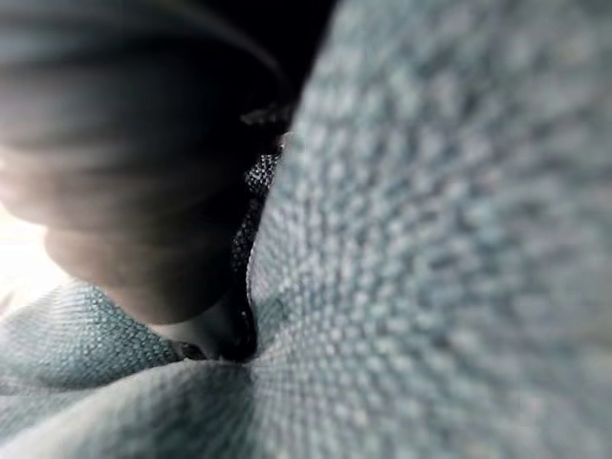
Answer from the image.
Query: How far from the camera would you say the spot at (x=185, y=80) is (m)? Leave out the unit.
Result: 0.045
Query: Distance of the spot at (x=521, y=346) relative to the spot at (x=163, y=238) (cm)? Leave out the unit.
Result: 6.3
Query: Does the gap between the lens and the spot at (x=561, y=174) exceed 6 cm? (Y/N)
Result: N.
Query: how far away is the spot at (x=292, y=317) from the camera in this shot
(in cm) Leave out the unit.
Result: 5.8
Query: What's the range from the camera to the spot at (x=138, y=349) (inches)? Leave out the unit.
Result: 3.5
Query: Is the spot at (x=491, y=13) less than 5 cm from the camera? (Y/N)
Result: Y.
